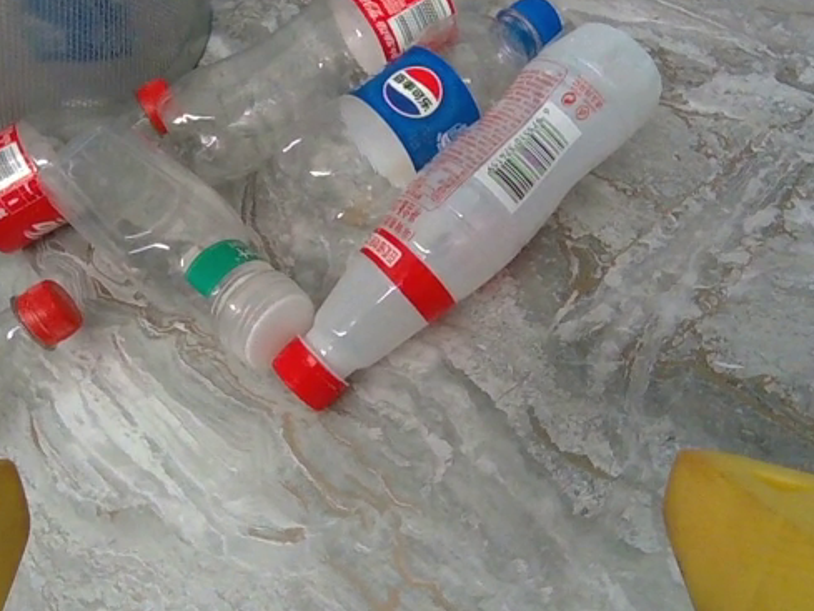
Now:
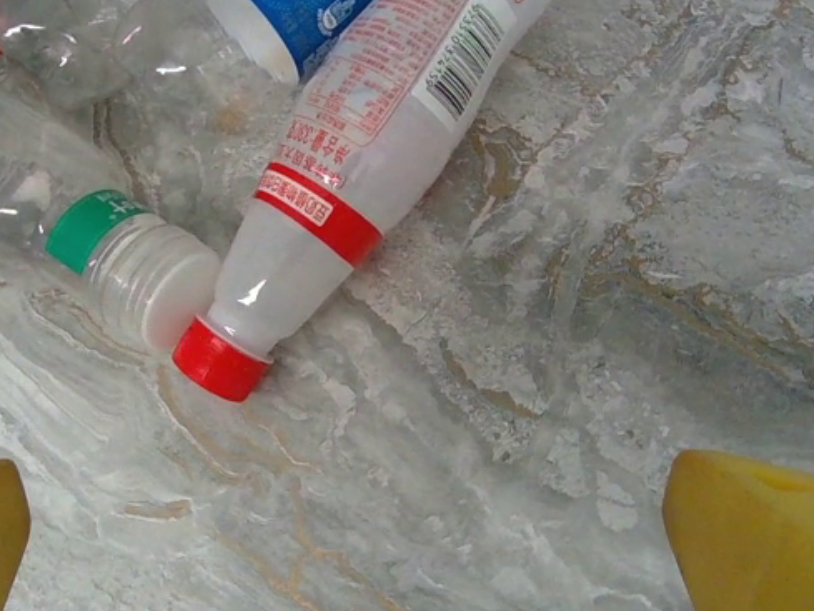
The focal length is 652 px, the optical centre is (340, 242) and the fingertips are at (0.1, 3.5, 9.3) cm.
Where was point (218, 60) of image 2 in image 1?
[348, 169]
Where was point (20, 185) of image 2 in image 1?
[173, 227]
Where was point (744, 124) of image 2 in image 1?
[801, 242]
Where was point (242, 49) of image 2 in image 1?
[369, 161]
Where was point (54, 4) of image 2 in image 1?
[212, 103]
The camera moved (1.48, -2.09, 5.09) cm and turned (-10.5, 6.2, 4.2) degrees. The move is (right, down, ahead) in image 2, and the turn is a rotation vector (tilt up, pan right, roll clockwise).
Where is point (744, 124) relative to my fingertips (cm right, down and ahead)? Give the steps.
Match in image 1: (801, 242)
Lens distortion: small
Corrected for the turn = (801, 242) rotated by (10.5, -6.2, -4.2) degrees = (705, 95)
Parallax in x = 705 - 744 = -39 px
Pixels from centre = 705 - 340 = 365 px
Depth = (focal length * move right - pixels from centre * move ahead) / parallax = (652 * 1.48 - 365 * 5.09) / (-39) = (964.96 - 1857.85) / (-39) = -892.89 / (-39) = 22.9 cm
Right of the camera ≈ 14.4 cm
Down from the camera ≈ -4.2 cm
Offset = (right, down, depth) - fingertips = (14.4, -4.2, 22.9) - (0.1, 3.5, 9.3) = (14.3, -7.7, 13.6) cm
Between the fingers? no
